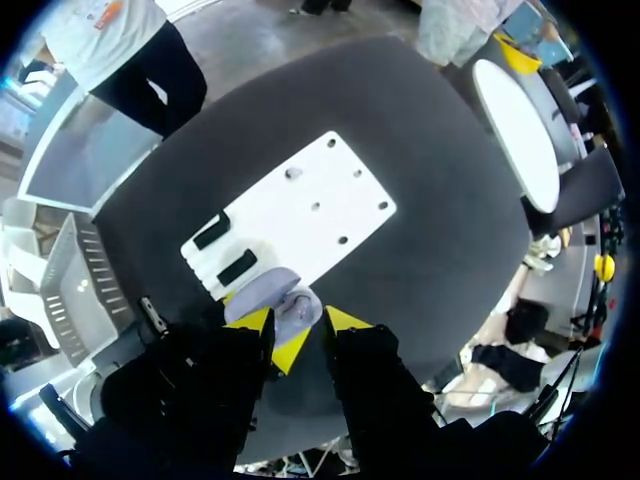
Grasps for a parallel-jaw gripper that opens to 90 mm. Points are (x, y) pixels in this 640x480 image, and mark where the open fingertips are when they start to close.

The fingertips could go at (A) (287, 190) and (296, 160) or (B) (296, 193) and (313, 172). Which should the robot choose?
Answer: A

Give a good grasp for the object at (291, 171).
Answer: [[288, 186], [296, 164]]

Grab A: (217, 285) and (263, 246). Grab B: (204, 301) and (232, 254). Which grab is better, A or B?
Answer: A

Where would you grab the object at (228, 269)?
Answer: [[230, 255], [249, 279]]

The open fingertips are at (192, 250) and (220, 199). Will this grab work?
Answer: No

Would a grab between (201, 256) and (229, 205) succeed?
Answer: Yes

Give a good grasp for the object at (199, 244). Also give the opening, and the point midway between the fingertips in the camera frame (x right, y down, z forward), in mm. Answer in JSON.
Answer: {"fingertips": [[208, 220], [224, 244]], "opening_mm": 43, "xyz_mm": [-128, -2, 276]}

